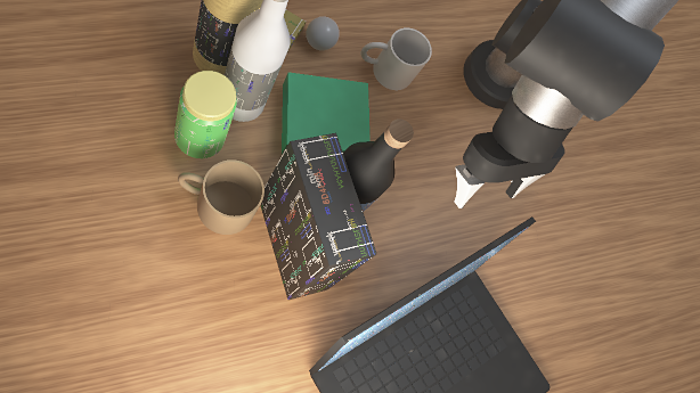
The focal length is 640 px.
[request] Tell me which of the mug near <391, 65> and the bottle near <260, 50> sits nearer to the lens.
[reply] It's the bottle.
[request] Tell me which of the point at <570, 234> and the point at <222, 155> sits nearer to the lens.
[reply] It's the point at <222, 155>.
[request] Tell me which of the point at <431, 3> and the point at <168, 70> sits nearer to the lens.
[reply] It's the point at <168, 70>.
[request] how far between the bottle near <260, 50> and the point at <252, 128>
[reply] Roughly 0.202 meters in a straight line.
